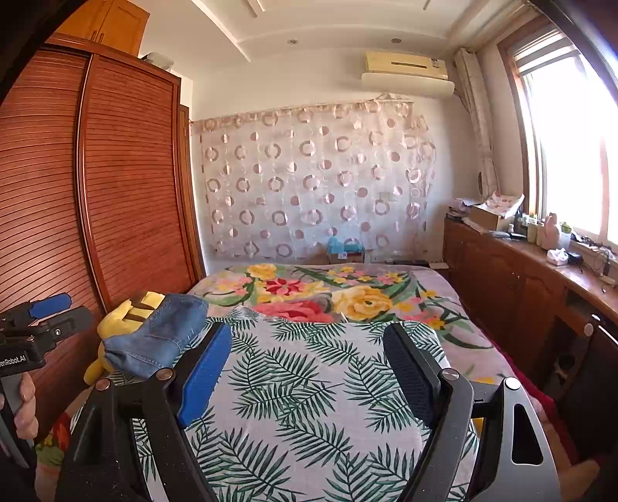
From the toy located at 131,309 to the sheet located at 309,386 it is 2.4 ft.
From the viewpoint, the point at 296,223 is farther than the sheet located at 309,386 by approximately 6.1 ft.
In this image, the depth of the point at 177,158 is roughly 3.9 ft.
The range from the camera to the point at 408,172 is 6.2 ft.
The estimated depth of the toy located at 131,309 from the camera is 2.3 ft.
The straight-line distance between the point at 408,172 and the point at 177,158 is 6.0 ft.
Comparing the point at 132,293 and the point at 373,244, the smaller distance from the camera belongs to the point at 132,293.
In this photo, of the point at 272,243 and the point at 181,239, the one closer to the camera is the point at 181,239.
